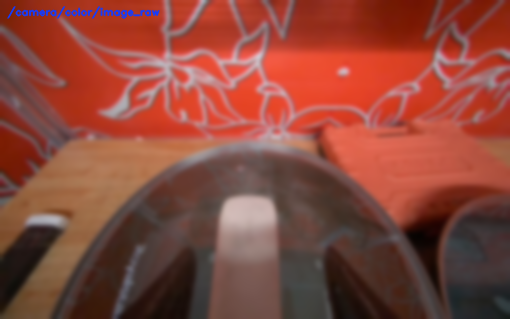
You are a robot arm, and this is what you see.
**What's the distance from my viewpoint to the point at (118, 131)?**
42.5 centimetres

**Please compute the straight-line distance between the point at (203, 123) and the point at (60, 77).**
27.1 centimetres

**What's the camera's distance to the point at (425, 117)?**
39.8 centimetres

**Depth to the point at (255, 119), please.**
40.1 centimetres

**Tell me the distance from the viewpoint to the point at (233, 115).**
39.6 centimetres

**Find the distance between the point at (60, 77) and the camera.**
34.0 centimetres

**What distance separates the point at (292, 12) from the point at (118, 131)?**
44.2 centimetres

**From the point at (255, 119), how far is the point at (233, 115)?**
5.0 centimetres

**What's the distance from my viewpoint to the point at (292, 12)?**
27.4 centimetres

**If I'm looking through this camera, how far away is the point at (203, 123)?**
41.0 centimetres

